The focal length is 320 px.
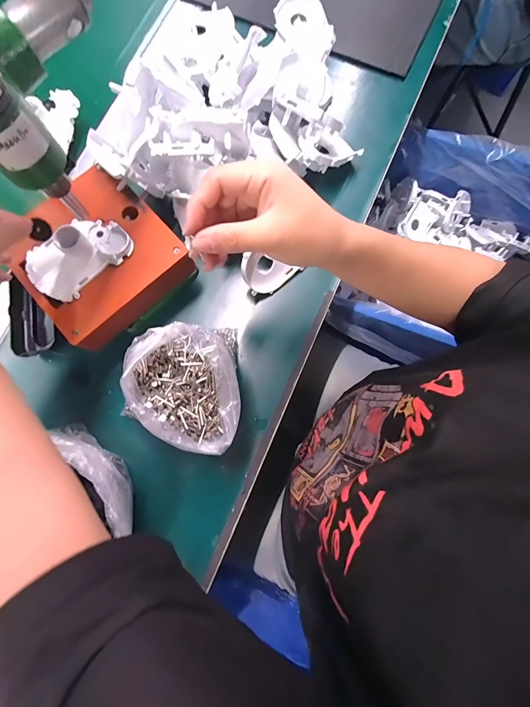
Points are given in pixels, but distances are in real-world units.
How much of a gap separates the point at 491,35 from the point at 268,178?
0.904m

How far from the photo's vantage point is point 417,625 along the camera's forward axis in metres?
0.161

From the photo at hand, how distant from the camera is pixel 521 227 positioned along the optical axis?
2.292 ft

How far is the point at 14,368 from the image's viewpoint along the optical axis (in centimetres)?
37.2

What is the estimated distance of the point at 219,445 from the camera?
293mm

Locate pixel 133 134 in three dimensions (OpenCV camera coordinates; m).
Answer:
(-0.139, -0.232, 0.335)

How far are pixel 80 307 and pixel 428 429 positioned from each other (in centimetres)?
33.8

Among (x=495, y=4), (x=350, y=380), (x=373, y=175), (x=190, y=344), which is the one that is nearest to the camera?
(x=190, y=344)

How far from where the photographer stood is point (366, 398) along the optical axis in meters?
0.368

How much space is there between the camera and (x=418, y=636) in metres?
0.158

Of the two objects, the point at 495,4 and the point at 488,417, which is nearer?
the point at 488,417

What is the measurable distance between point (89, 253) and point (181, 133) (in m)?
0.157

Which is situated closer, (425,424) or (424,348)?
(425,424)

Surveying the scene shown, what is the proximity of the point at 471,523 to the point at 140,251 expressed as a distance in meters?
0.364

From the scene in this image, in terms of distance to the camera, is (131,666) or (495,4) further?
(495,4)

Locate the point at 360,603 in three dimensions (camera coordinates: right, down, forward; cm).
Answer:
(5.3, 13.9, 17.6)

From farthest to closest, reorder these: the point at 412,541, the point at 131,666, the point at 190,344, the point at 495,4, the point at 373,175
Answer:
the point at 495,4 → the point at 373,175 → the point at 190,344 → the point at 412,541 → the point at 131,666

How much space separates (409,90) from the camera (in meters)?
0.441

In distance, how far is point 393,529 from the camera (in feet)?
0.642

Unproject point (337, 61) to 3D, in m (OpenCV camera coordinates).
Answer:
(0.103, -0.414, 0.450)

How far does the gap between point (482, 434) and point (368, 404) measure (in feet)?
0.527

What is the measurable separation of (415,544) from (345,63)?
0.586 m

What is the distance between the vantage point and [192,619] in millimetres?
178
